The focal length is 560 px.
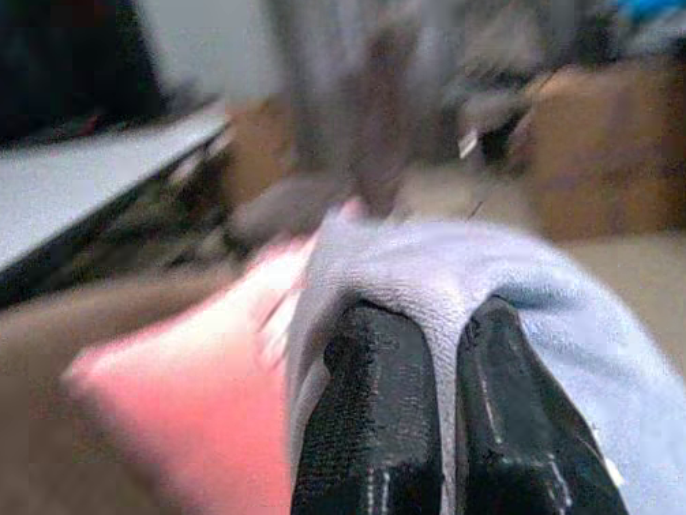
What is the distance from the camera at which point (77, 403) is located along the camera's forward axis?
529 mm

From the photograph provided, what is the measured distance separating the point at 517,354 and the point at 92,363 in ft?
1.754

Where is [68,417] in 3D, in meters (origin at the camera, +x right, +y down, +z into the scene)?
(-0.247, 0.145, 0.520)

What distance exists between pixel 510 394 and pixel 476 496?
12 millimetres

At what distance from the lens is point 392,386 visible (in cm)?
6.5

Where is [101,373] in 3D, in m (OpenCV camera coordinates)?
(-0.208, 0.101, 0.497)

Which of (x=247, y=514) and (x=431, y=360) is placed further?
(x=247, y=514)

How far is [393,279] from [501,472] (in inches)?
1.22

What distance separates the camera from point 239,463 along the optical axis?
0.473m

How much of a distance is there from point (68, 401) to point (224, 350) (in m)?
0.161

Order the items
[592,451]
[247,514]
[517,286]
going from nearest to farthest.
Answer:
[592,451], [517,286], [247,514]

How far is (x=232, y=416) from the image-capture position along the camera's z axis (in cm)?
47.5

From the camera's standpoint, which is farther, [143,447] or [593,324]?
[143,447]

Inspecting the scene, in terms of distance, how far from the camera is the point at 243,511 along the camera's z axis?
0.475m

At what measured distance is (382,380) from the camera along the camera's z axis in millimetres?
66

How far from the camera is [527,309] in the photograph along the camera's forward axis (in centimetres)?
10.2

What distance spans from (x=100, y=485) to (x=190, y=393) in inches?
5.02

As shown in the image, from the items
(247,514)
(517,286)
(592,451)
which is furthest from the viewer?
(247,514)

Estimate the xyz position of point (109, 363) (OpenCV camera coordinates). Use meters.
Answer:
(-0.205, 0.094, 0.506)

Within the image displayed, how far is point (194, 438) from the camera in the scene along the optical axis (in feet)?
1.552

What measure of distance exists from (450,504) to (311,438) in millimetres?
19

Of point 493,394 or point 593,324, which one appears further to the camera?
point 593,324

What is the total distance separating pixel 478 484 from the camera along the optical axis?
5.9 cm
